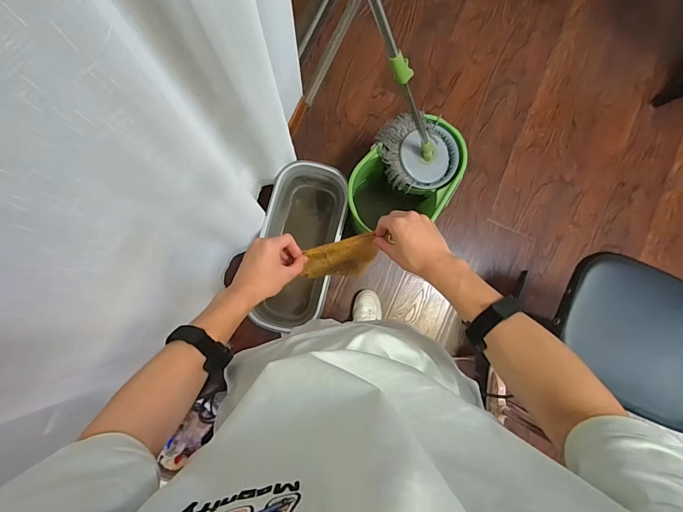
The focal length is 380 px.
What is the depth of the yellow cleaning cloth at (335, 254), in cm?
67.5
